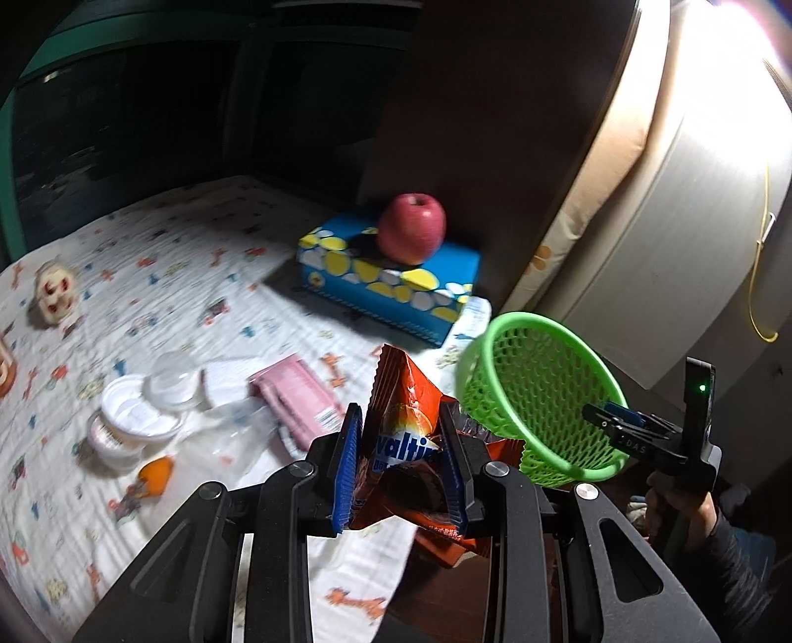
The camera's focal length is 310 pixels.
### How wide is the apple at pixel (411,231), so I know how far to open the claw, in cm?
7.9 cm.

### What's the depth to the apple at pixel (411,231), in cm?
32.6 cm.

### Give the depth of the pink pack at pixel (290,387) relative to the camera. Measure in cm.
27.2 cm.

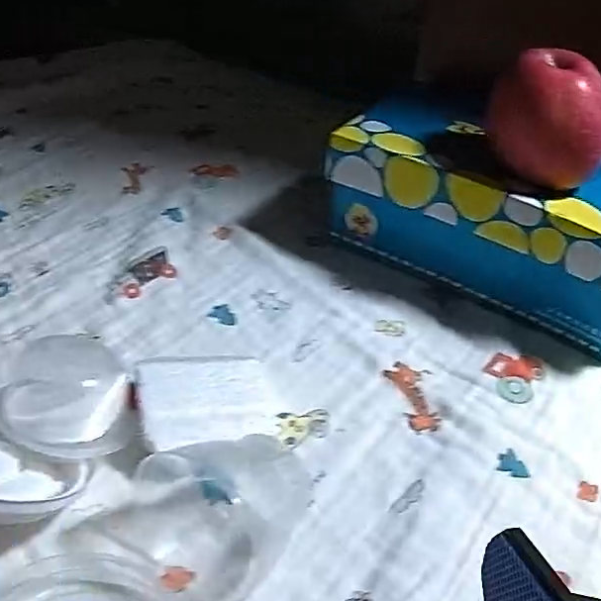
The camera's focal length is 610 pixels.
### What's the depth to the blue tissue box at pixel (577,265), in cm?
30.6 cm.

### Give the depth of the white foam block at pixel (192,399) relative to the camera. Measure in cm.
27.6 cm.

